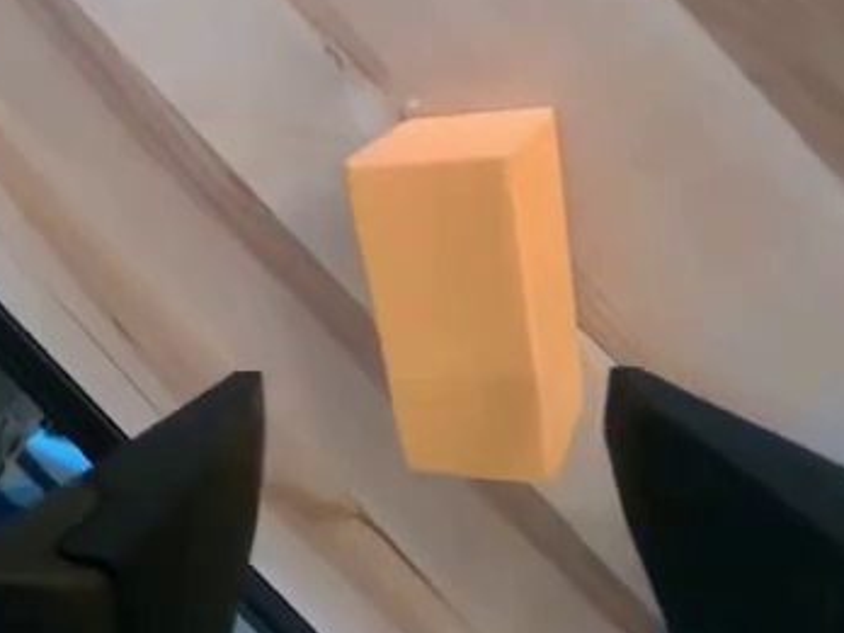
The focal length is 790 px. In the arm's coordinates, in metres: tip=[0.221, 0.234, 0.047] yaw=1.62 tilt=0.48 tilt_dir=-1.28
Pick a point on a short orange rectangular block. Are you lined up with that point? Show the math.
Short orange rectangular block: pixel (474, 289)
Going straight down, the gripper lands at: (501, 320)
Gap right in the image ~ -0.005 m
Gap up in the image ~ 0.004 m
Image right, in the arm's axes = (cos(yaw), sin(yaw)) = (cos(1.62), sin(1.62)) = (-0.049, 0.999)
Image up, in the arm's axes = (-sin(yaw), cos(yaw)) = (-0.999, -0.049)
Move = gap right * image right + gap up * image up = -0.005 * (-0.049, 0.999) + 0.004 * (-0.999, -0.049) = (-0.004, -0.005) m
Target = tip + move = (0.221, 0.234) + (-0.004, -0.005) = (0.217, 0.229) m
Length of the move = sqrt((-0.004)**2 + (-0.005)**2) = 0.006 m
Lined up (within 0.02 m)? 0.006 < 0.02, so yes
